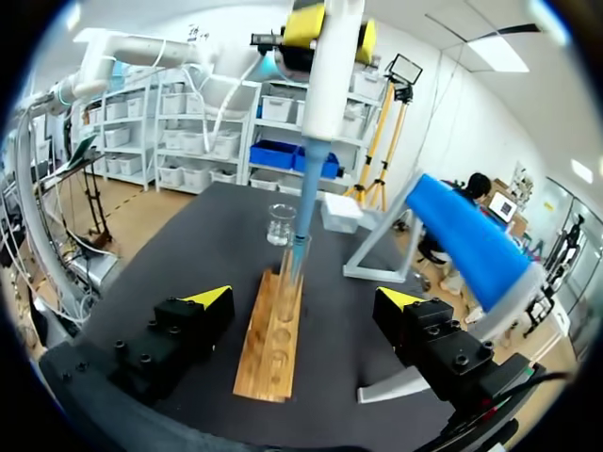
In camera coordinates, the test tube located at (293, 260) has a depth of 0.18 m.
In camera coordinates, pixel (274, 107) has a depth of 1.60 m.
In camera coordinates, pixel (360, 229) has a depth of 0.64 m.
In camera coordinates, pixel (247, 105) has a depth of 0.33 m.
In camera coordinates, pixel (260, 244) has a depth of 0.47 m.
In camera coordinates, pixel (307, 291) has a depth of 0.38 m.
